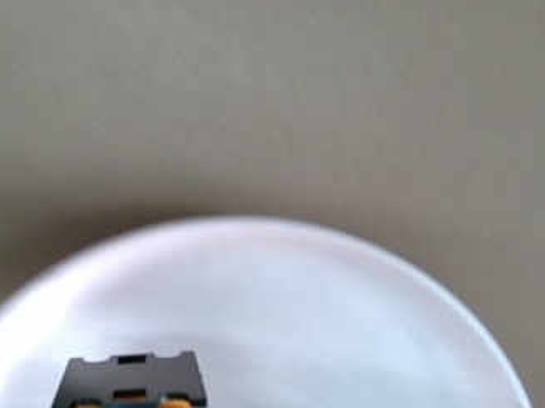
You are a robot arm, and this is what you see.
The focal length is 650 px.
I need the actual distance from the surface at [540, 194] to the plate at pixel [370, 372], not the on-screen one. Answer in a sentence.
The estimated distance from the plate at pixel [370, 372] to the surface at [540, 194] is 2.9 inches.
I need to know which of the surface at [540, 194] and the surface at [35, 29] is farther from the camera. Answer in a sentence.
Of the surface at [540, 194] and the surface at [35, 29], the one farther from the camera is the surface at [540, 194].
Camera distance of the plate at pixel [370, 372]? Answer in a sentence.
The photo places the plate at pixel [370, 372] at a depth of 7.8 inches.
Has the surface at [320, 341] got more than 10 inches of space between it and the camera?
No
What's the distance to the surface at [375, 300] from the camera position? Answer in a sentence.
The distance from the camera to the surface at [375, 300] is 7.7 inches.
Tell me how far it is between the surface at [159, 7] and the surface at [320, 341]. Answer in a sentence.
The actual distance between the surface at [159, 7] and the surface at [320, 341] is close to 4.2 inches.
Given 4 inches, is the surface at [97, 24] nearer the camera than that?
No
how far is it the surface at [500, 196] to the surface at [375, 300]
Answer in a sentence.
Measured point to point, the surface at [500, 196] and the surface at [375, 300] are 2.0 inches apart.
